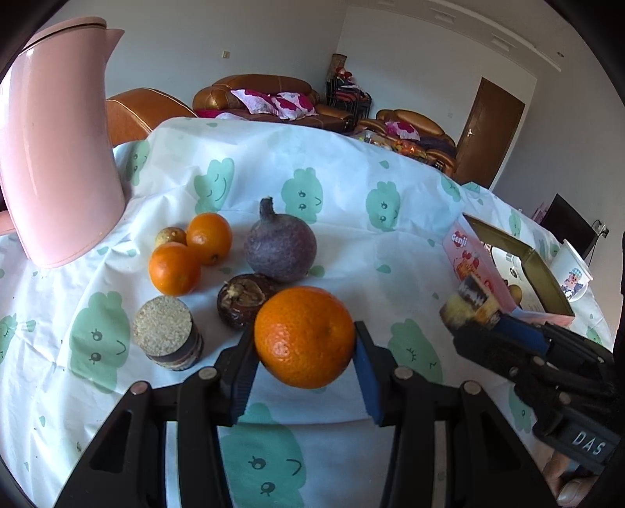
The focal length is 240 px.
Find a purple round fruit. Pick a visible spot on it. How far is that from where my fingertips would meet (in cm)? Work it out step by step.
Where the fingertips would meet: pixel (304, 329), depth ≈ 13.1 cm
Purple round fruit: pixel (281, 244), depth ≈ 14.6 cm
Ahead = object depth - fingertip depth = 14.6 - 13.1 = 1.5 cm
Right of the fingertips ≈ -1.5 cm
Down from the fingertips ≈ -4.9 cm
Straight-line distance = sqrt(ahead^2 + right^2 + down^2) = sqrt(1.5^2 + (-1.5)^2 + (-4.9)^2) = 5.3 cm
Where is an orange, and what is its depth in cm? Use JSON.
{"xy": [304, 332], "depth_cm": 9.0}
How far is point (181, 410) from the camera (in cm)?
5.6
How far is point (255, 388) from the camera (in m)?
0.117
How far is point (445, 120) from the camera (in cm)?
300.6
